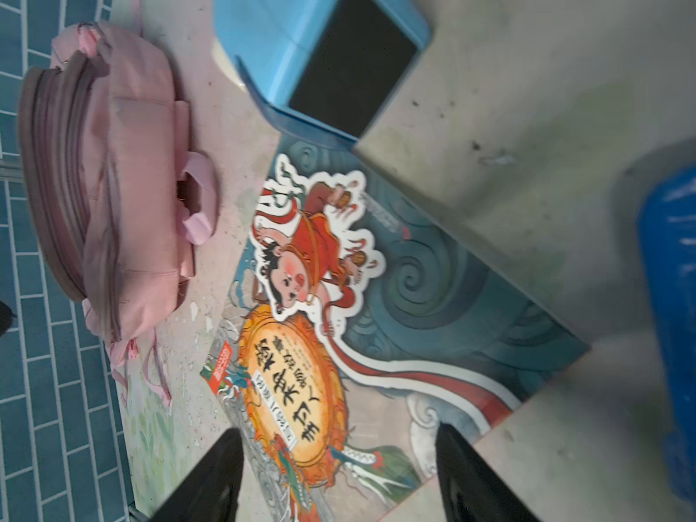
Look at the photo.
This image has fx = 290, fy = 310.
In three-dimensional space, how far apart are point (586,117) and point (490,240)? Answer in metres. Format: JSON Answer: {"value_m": 0.043}
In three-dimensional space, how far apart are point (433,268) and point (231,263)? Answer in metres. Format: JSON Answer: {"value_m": 0.179}
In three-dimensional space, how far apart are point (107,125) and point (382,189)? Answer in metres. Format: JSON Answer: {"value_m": 0.270}
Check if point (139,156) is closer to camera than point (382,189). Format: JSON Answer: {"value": false}
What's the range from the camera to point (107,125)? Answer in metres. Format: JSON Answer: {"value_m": 0.255}
